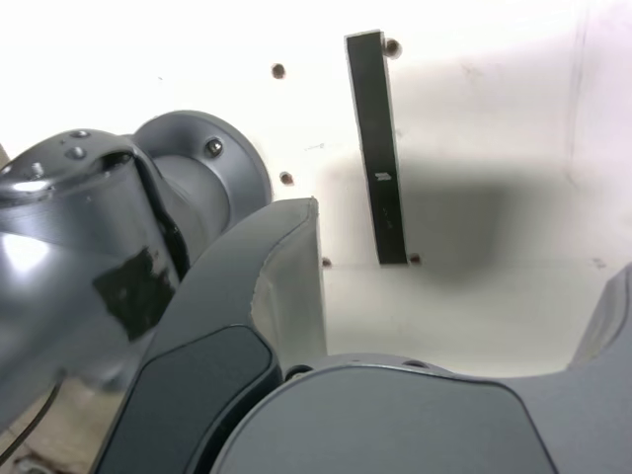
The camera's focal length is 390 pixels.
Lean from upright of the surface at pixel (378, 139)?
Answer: 90 degrees.
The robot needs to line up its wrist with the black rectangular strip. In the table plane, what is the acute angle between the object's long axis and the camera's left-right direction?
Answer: 78 degrees.
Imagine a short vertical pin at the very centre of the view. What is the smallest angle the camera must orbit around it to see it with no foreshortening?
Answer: 55 degrees.
